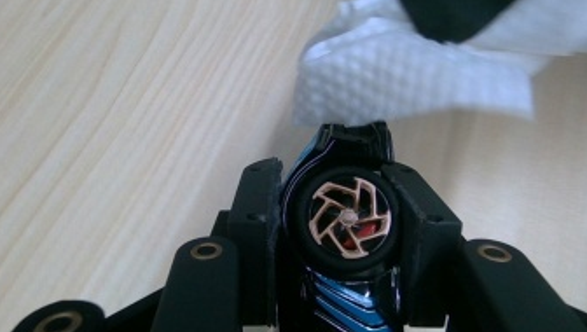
> delta depth the surface at (470,156) vs the surface at (420,25)?
By about 6.8 cm.
> delta depth the surface at (495,238) vs the surface at (493,53)?
By about 5.7 cm.
> delta depth the surface at (49,102) vs the surface at (540,252)?
By about 4.5 cm.
